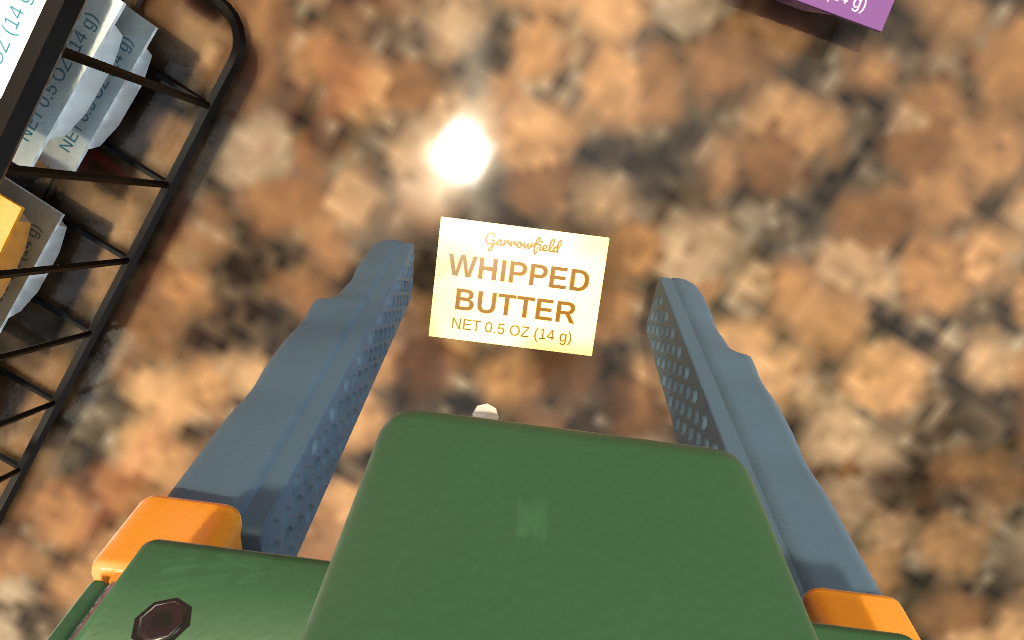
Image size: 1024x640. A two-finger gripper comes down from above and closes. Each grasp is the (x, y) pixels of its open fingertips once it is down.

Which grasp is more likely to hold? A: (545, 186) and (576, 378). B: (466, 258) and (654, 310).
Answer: A

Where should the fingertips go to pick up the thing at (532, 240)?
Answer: [[506, 371], [530, 189]]

